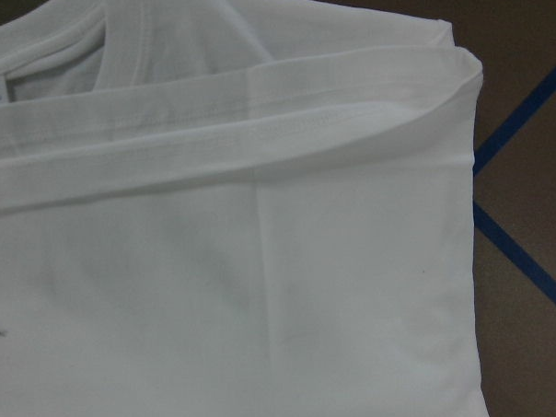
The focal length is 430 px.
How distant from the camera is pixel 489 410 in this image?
26.4 centimetres

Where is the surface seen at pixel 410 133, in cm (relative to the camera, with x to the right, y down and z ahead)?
(7.6, -4.3, 24.6)

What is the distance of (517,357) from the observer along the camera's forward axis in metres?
0.263

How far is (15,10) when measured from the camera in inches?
9.72

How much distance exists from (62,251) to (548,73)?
30.9cm

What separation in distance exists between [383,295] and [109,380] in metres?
0.174

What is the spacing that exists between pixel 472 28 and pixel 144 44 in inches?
7.58

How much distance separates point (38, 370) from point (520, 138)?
0.323 meters

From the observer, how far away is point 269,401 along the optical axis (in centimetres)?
25.7

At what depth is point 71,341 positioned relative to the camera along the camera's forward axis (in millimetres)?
257

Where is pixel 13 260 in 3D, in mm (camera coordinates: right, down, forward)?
(-160, 32, 257)

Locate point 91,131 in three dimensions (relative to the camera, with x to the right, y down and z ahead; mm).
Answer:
(-109, -45, 249)

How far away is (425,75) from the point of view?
246mm

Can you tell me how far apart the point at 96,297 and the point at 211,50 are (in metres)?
0.162

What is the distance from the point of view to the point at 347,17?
0.248 metres

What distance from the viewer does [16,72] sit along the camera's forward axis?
25.0 cm

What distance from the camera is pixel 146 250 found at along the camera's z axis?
25.4 centimetres

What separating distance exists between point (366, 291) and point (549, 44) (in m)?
0.182
